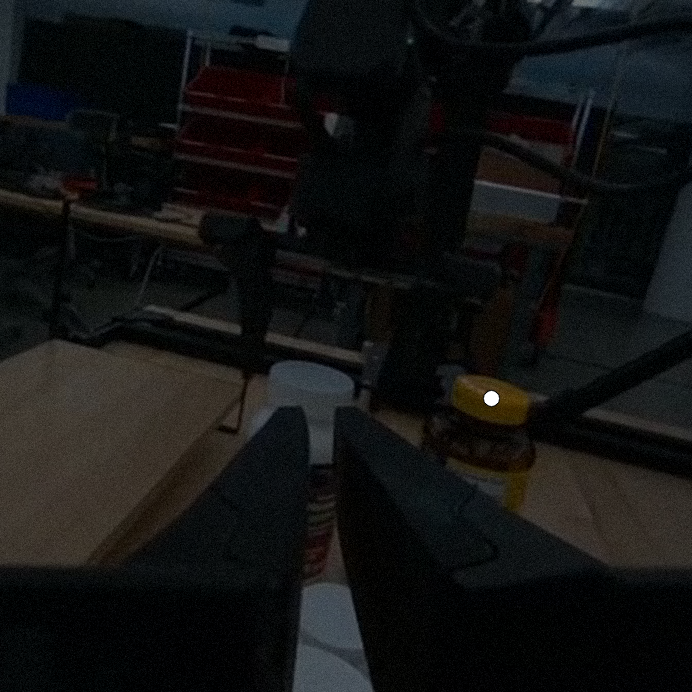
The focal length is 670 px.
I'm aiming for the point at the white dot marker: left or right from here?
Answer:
right
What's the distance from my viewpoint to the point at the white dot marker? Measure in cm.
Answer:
around 41.0 centimetres
